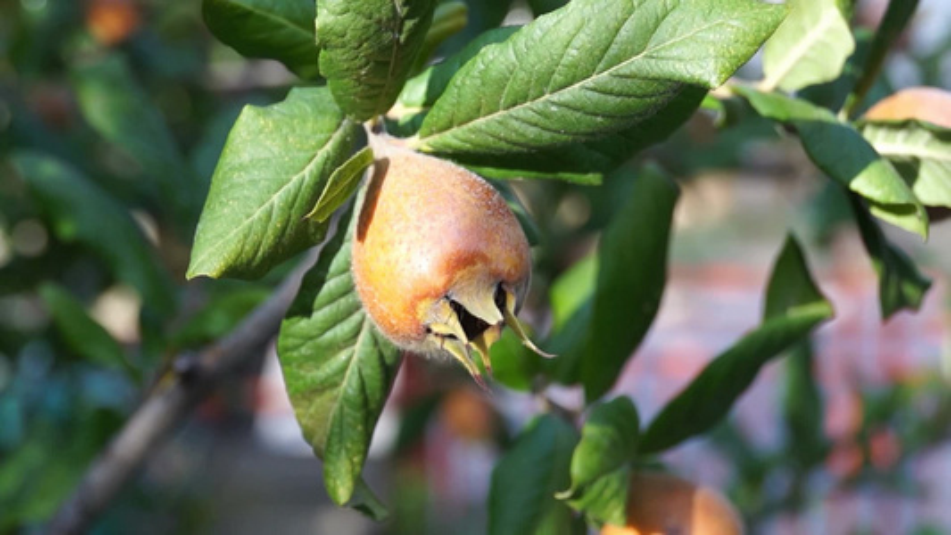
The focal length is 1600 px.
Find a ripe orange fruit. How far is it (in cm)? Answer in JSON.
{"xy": [438, 257], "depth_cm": 29.4}
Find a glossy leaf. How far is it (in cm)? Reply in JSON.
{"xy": [336, 368], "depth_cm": 33.4}
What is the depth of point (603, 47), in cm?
29.8
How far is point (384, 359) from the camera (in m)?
0.335
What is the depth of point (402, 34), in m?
0.302
